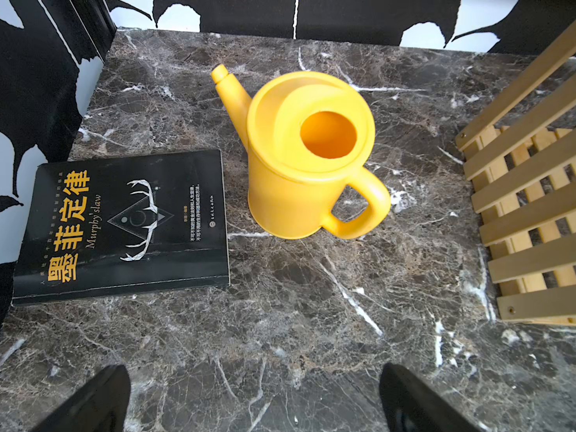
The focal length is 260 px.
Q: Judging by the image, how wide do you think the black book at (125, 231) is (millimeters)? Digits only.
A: 145
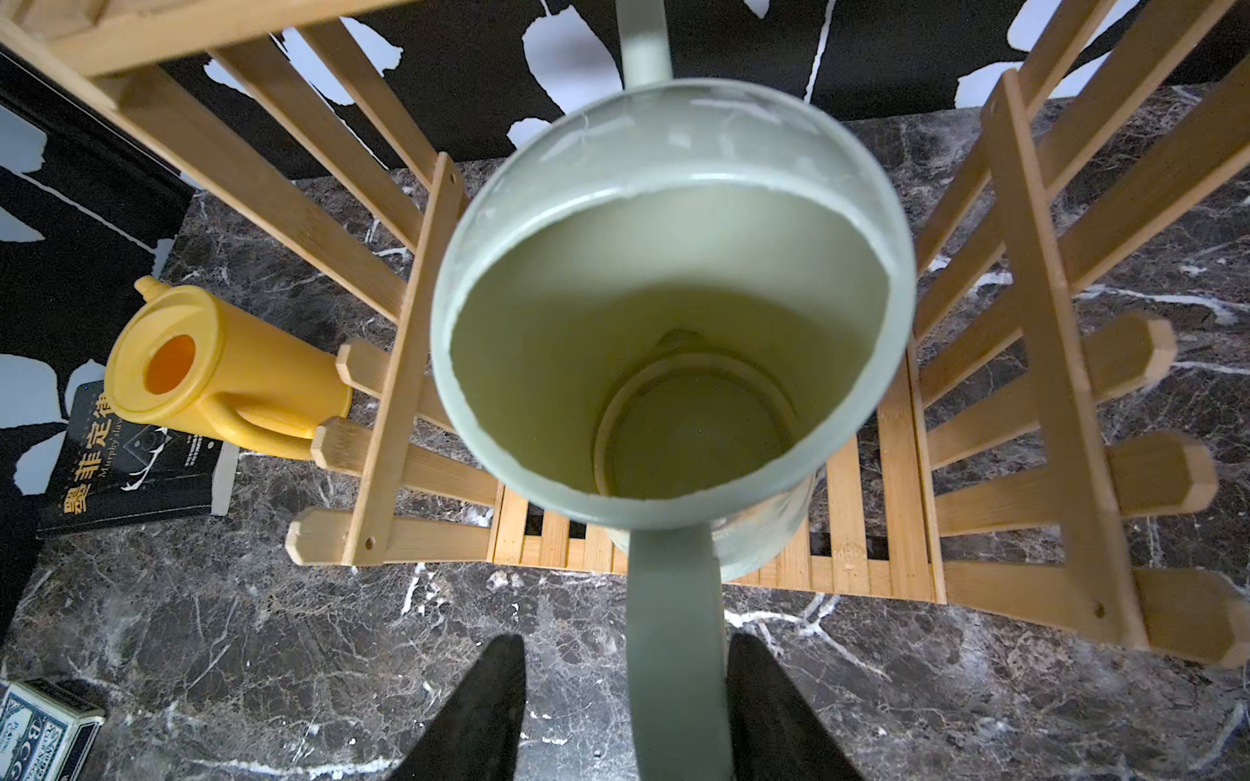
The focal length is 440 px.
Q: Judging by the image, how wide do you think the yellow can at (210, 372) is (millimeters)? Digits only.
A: 87
